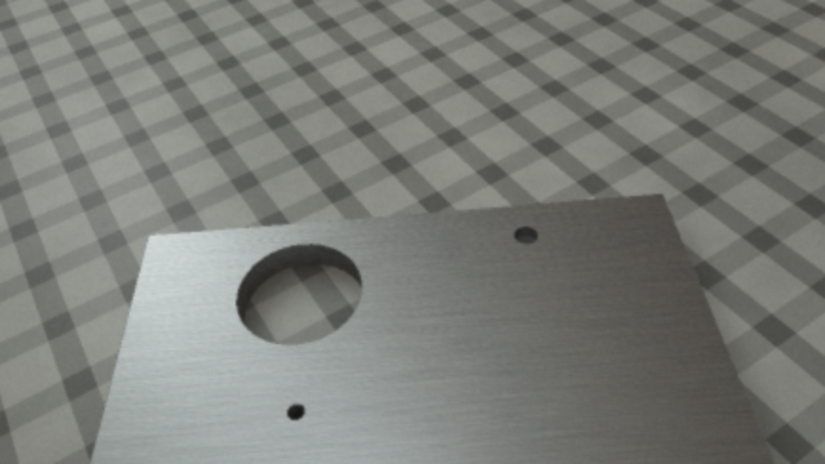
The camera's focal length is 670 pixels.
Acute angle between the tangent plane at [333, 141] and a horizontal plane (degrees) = 0
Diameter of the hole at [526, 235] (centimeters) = 1
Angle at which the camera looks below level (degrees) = 47
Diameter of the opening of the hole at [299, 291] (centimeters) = 5
